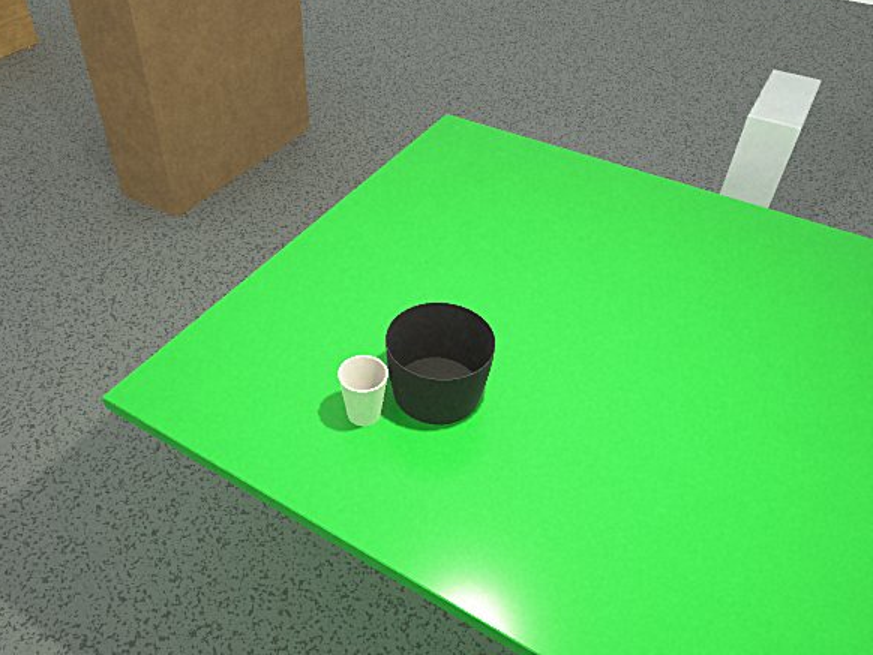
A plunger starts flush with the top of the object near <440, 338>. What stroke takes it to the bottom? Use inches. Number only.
4.6
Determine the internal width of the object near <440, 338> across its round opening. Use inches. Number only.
6.7
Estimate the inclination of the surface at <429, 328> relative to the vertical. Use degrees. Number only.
6
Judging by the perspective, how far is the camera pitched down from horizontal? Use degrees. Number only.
44
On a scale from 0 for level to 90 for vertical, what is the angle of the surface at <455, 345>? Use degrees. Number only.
82
